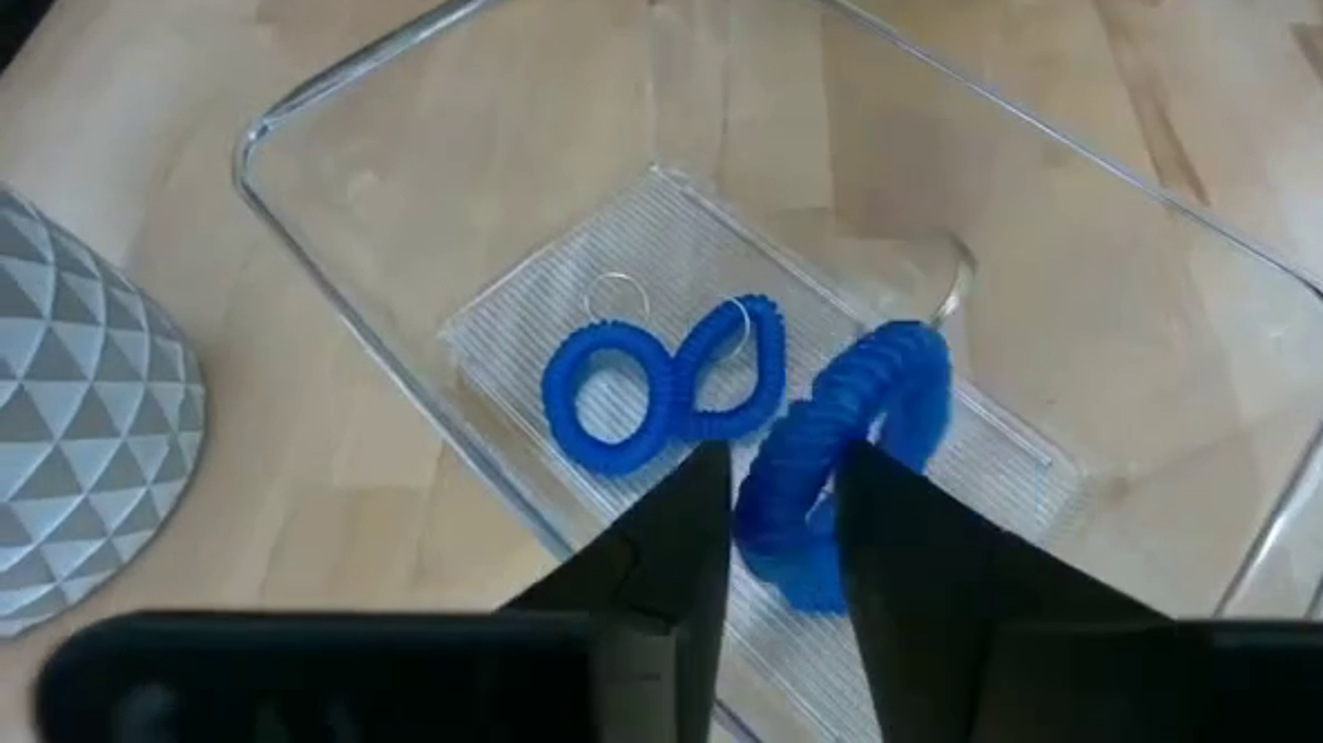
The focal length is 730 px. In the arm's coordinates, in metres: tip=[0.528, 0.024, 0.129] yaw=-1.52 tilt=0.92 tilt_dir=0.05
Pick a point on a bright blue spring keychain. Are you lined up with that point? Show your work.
Bright blue spring keychain: at (790, 471)
Where the gripper would land, going straight down: (787, 475)
Offset right in the picture ≈ 0.000 m
Offset up in the picture ≈ 0.000 m
Picture right, in the arm's axes = (cos(yaw), sin(yaw)) = (cos(-1.52), sin(-1.52)) = (0.051, -0.999)
Picture up, in the arm's axes = (-sin(yaw), cos(yaw)) = (0.999, 0.051)
Move = offset right × picture right + offset up × picture up = 0.000 × (0.051, -0.999) + 0.000 × (0.999, 0.051) = (0.000, 0.000) m
Goal = tip + move = (0.528, 0.024) + (0.000, 0.000) = (0.528, 0.024) m
Distance to move = √(0.000² + 0.000²) = 0.000 m
Lined up (within 0.02 m)? 0.000 < 0.02, so yes
